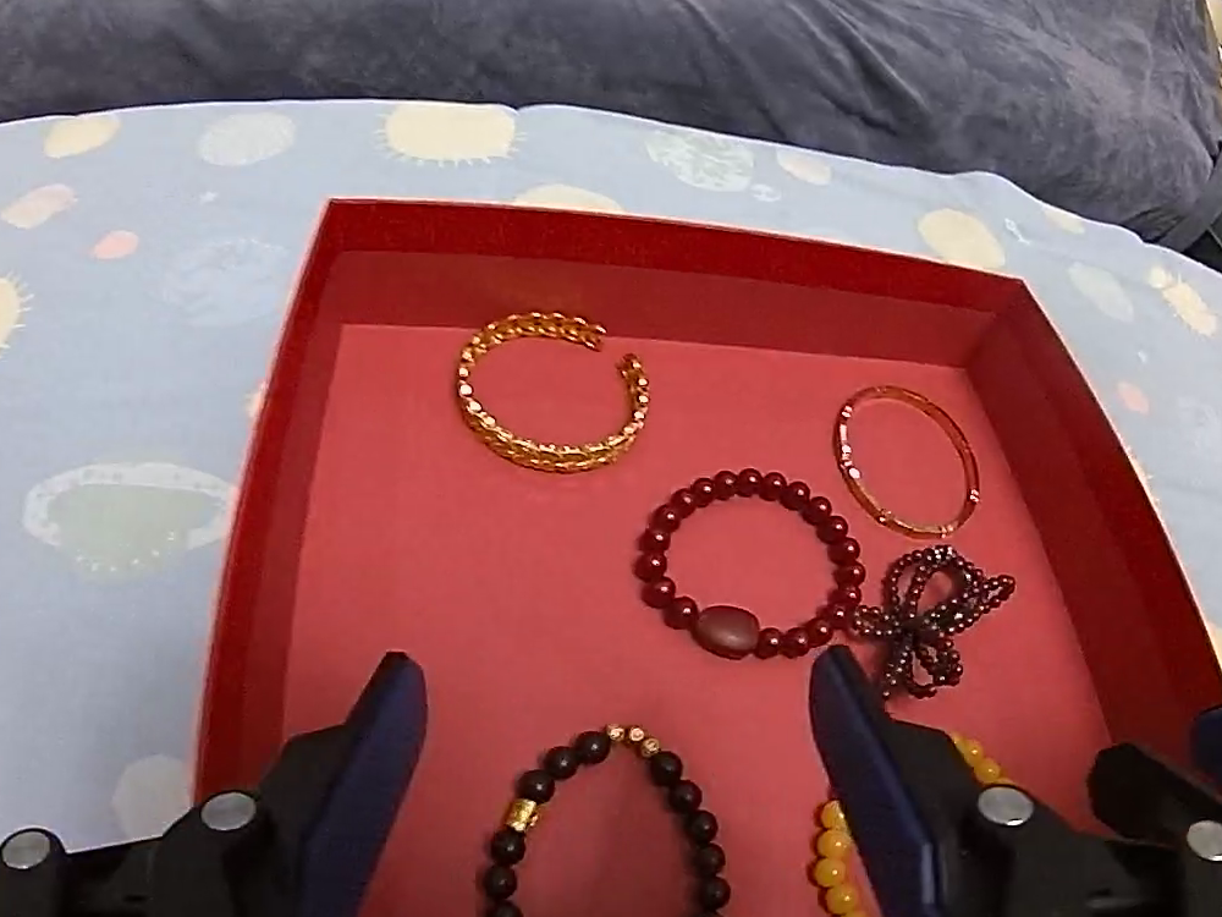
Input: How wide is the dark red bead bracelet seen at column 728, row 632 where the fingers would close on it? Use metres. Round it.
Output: Around 0.06 m
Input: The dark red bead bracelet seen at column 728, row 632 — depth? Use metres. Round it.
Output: Around 0.19 m
